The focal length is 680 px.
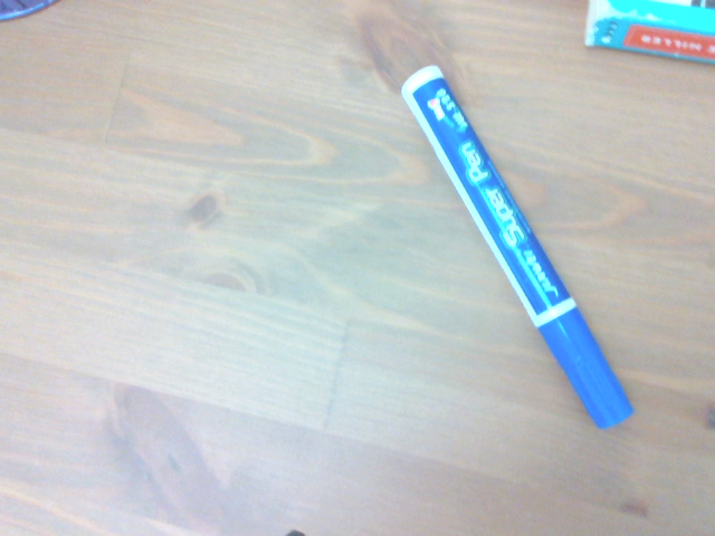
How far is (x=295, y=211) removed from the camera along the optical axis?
0.280 meters

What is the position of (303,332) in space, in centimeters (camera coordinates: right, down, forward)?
(-2.2, 2.8, 27.2)

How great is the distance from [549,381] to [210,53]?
0.643 feet

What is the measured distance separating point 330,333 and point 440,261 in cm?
5.3

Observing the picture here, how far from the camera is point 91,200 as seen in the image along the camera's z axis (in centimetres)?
29.0

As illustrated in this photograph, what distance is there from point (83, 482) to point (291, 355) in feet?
0.315

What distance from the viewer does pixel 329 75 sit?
28.8cm

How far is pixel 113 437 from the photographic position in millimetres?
273

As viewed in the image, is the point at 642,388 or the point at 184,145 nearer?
the point at 642,388

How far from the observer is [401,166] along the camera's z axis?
0.916 ft

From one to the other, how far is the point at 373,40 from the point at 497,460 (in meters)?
0.178

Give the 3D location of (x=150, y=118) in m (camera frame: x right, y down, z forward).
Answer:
(-0.090, -0.061, 0.292)

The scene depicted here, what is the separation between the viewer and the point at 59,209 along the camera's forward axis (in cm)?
29.0

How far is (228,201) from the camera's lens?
0.930ft

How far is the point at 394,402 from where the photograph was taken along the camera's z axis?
0.264 meters

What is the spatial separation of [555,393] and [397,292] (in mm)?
72

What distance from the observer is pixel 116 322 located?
28.0cm

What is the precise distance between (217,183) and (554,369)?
15.6cm

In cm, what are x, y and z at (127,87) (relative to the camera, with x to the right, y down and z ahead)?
(-10.0, -7.6, 29.5)

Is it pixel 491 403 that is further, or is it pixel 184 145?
pixel 184 145
